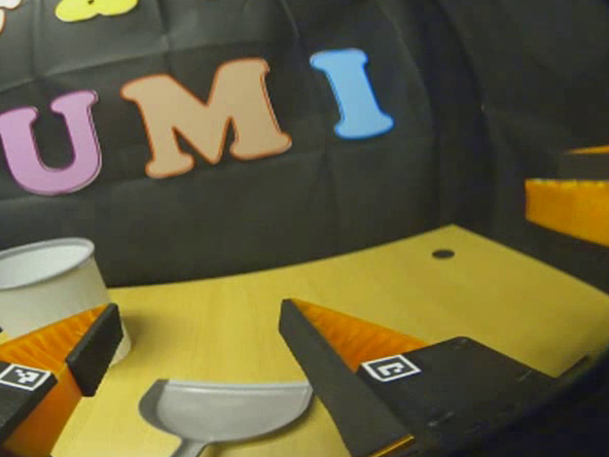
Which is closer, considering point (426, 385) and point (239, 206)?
point (426, 385)

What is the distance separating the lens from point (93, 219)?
1.814 ft

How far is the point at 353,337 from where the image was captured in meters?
0.11

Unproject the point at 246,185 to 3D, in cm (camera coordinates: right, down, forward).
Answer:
(-11.3, -9.5, 62.7)

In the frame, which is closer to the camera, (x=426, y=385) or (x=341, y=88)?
(x=426, y=385)

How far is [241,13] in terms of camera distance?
0.53 m

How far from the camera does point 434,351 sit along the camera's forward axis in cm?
9.0

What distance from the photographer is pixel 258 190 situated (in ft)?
2.10

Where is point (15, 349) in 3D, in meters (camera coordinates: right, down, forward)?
(-0.088, 0.053, 0.070)

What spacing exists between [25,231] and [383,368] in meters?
0.74

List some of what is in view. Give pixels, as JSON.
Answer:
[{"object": "table", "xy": [460, 303]}]

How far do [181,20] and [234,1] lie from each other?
124 millimetres

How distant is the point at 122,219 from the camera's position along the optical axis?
57.3 centimetres

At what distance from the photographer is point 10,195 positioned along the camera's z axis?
0.47 meters

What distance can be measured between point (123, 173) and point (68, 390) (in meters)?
0.59

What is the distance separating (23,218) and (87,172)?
201 mm

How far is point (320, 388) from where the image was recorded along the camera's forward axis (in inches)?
3.95
